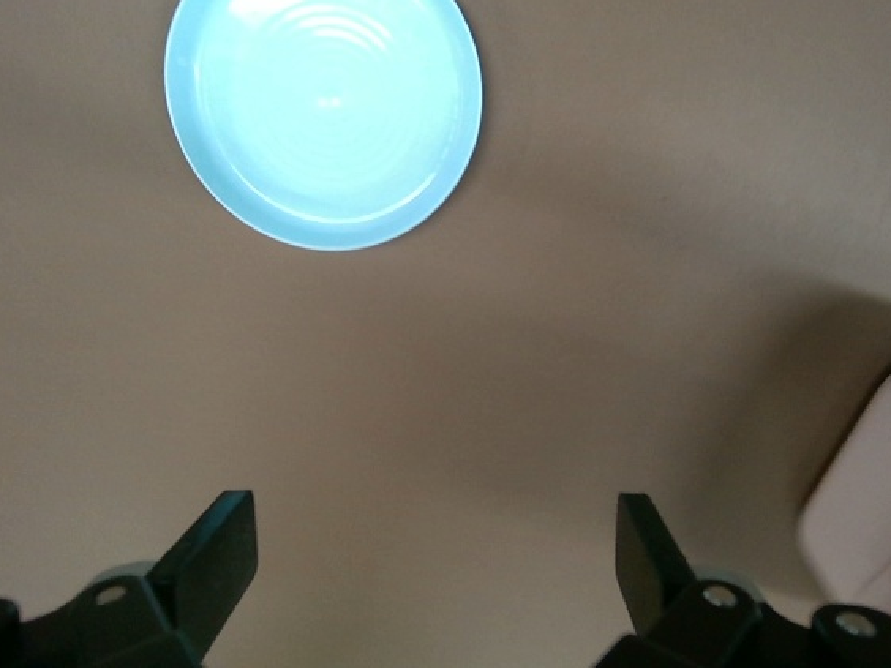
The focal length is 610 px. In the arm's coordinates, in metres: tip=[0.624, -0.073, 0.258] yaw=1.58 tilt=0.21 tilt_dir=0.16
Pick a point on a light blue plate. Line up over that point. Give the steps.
Light blue plate: at (323, 79)
Where the gripper would land: (445, 276)
Error right in the picture ≈ -0.070 m
Error up in the picture ≈ 0.127 m
Picture right, in the arm's axes = (cos(yaw), sin(yaw)) = (cos(1.58), sin(1.58)) = (-0.009, 1.000)
Picture up, in the arm's axes = (-sin(yaw), cos(yaw)) = (-1.000, -0.009)
Move = error right × picture right + error up × picture up = -0.070 × (-0.009, 1.000) + 0.127 × (-1.000, -0.009) = (-0.126, -0.071) m
Goal = tip + move = (0.624, -0.073) + (-0.126, -0.071) = (0.498, -0.144) m
Length of the move = √((-0.126)² + (-0.071)²) = 0.145 m
Lined up to begin with (within 0.02 m)? 0.145 ≥ 0.02, so no
